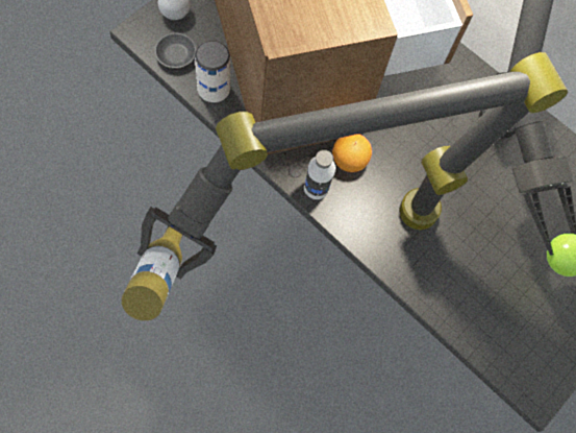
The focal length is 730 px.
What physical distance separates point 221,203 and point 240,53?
415mm

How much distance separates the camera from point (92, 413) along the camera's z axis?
209.2 cm

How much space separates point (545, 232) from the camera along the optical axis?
126.4cm

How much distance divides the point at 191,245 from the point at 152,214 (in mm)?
1219

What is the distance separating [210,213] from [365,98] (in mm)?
414

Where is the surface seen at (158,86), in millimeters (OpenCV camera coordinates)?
(-447, -451, 2512)

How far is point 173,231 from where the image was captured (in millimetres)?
1208

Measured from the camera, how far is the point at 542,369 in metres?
1.308

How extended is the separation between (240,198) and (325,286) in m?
0.400

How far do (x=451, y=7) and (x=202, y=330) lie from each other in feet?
4.297

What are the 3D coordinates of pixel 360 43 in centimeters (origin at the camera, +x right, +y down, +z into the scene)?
(11.5, -27.3, 115.0)

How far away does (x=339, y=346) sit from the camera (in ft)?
7.277

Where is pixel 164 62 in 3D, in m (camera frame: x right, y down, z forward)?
(-0.253, -0.314, 1.479)

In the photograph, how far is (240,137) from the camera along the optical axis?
39.85 inches

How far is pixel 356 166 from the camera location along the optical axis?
4.531 feet

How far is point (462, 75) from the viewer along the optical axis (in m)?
1.531

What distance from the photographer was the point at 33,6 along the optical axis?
102.24 inches

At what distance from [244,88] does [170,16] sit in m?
0.239
